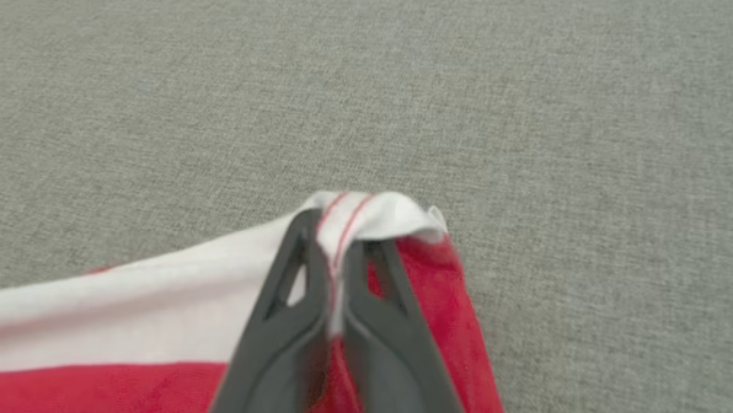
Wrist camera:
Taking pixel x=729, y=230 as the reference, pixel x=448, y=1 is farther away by 7.9 cm.
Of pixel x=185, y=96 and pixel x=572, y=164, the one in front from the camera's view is pixel x=572, y=164.
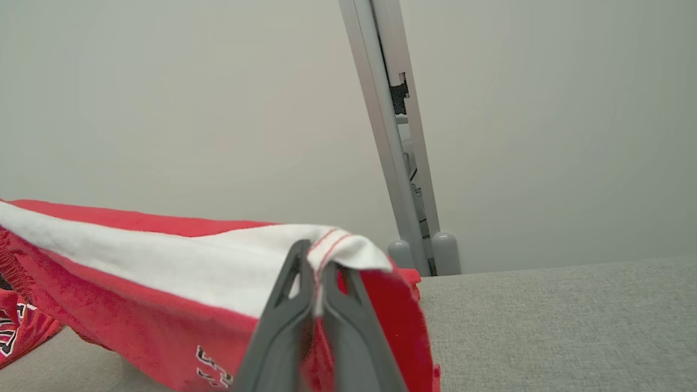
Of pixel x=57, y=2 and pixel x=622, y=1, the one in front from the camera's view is pixel x=622, y=1.
